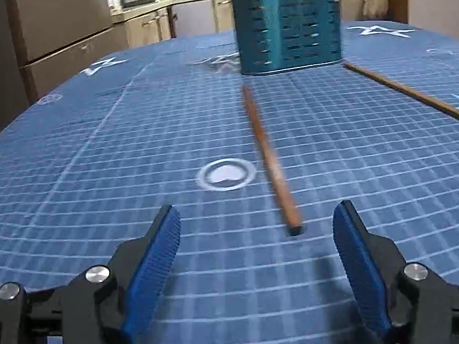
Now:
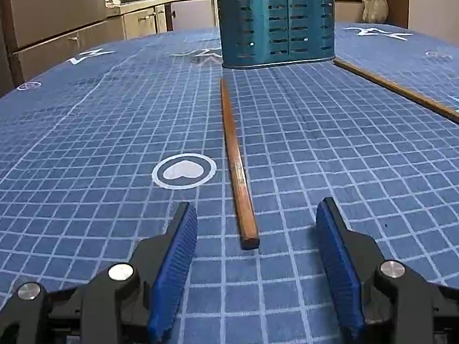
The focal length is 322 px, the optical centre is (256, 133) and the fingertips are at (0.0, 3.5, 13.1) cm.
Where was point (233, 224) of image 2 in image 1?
[279, 216]
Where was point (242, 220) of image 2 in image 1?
[286, 213]
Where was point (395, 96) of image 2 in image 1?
[402, 97]
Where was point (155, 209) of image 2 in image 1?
[208, 209]
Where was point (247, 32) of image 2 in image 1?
[261, 41]
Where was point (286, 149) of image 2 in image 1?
[313, 150]
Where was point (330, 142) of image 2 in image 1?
[351, 143]
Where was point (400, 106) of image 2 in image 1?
[407, 106]
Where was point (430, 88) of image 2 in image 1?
[433, 87]
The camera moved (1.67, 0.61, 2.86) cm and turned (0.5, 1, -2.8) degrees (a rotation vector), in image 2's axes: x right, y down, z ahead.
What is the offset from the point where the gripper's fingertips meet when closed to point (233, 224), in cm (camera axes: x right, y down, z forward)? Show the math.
In image 1: (279, 216)
Lens distortion: small
Without the rotation = (279, 216) rotated by (-0.5, -1, 2.8) degrees = (269, 220)
Parallax in x = 269 - 233 = 36 px
Pixels from centre = 269 - 256 = 13 px
Depth = (focal length × move right - pixels from centre × move ahead) / parallax = (322 × 1.67 - 13 × 2.86) / 36 = (537.74 - 37.18) / 36 = 500.56 / 36 = 13.9 cm
Right of the camera ≈ -1.0 cm
Down from the camera ≈ 4.1 cm
Offset = (right, down, depth) - fingertips = (-1.0, 4.1, 13.9) - (0.0, 3.5, 13.1) = (-1.0, 0.6, 0.8) cm
Between the fingers? maybe
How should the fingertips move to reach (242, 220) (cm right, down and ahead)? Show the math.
In image 1: (286, 213)
Lens distortion: too large to triangulate
Depth by eye ≈ 12.7 cm
Right of the camera = (x - centre x) × depth / focal length = (242 - 256) × 12.7 / 322 = -0.6 cm
Down from the camera = (y - centre y) × depth / focal length = (220 - 133) × 12.7 / 322 = 3.4 cm
Offset = (right, down, depth) - fingertips = (-0.6, 3.4, 12.7) - (0.0, 3.5, 13.1) = (-0.6, -0.1, -0.4) cm
Between the fingers? yes
